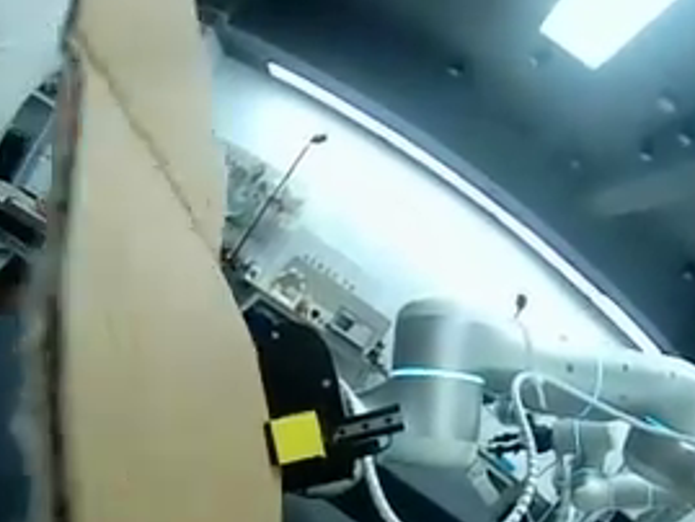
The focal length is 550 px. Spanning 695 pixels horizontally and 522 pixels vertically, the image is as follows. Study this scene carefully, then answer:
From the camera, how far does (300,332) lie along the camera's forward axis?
1.226ft

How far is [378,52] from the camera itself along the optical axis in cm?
447.5

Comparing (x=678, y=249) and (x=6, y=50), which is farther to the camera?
(x=678, y=249)

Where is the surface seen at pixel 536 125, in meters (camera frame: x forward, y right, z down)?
(4.404, 1.624, -1.228)

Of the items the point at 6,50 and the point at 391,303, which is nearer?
the point at 6,50

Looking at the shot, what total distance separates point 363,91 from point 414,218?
1.176 meters

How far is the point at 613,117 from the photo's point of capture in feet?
11.586

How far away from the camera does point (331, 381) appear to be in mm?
354

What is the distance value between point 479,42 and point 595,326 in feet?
8.905

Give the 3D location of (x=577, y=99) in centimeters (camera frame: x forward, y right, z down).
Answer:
(365.8, 170.2, -126.9)

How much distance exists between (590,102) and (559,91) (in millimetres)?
256

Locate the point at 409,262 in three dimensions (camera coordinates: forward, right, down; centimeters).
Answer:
(473.5, 53.7, -0.1)

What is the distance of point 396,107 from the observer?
4.470 m

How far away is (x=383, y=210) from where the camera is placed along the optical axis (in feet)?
15.717

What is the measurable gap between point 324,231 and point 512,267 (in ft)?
5.571

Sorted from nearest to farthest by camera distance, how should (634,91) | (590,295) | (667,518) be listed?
(667,518)
(634,91)
(590,295)

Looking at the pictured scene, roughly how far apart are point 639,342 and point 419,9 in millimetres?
3381

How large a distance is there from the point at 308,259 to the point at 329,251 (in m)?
0.193

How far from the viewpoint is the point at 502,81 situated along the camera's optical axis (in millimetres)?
4115

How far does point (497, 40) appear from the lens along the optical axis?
3645 mm

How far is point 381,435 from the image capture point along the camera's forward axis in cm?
32.3

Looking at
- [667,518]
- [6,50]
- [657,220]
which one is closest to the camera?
[6,50]

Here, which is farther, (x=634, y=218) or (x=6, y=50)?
(x=634, y=218)
